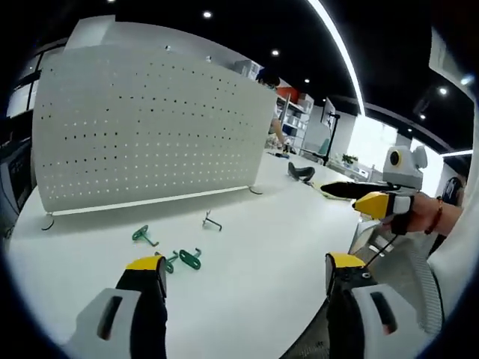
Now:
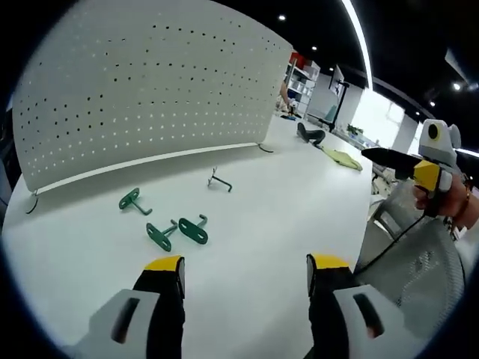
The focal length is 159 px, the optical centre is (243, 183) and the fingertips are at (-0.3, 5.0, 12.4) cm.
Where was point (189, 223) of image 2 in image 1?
[187, 253]
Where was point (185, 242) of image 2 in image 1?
[183, 267]
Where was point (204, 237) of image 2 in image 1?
[198, 264]
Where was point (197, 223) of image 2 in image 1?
[193, 254]
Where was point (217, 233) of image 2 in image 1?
[210, 264]
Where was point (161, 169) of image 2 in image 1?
[163, 210]
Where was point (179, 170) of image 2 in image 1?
[179, 212]
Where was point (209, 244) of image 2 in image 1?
[202, 271]
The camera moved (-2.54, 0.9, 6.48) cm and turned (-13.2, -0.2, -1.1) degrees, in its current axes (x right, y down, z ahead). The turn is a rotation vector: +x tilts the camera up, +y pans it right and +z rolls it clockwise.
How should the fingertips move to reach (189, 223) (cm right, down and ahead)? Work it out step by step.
Match in image 1: (187, 253)
Lens distortion: too large to triangulate
Estimated depth ~ 18.3 cm
Right of the camera ~ -6.6 cm
Down from the camera ~ 4.9 cm
From the fingertips = (right, down, depth) - fingertips = (-6.6, 4.9, 18.3) - (-0.3, 5.0, 12.4) = (-6.3, -0.1, 5.9) cm
Between the fingers? no
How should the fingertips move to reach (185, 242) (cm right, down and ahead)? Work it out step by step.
Match in image 1: (183, 267)
Lens distortion: too large to triangulate
Estimated depth ~ 18.2 cm
Right of the camera ~ -7.4 cm
Down from the camera ~ 7.6 cm
From the fingertips = (right, down, depth) - fingertips = (-7.4, 7.6, 18.2) - (-0.3, 5.0, 12.4) = (-7.1, 2.6, 5.8) cm
Between the fingers? no
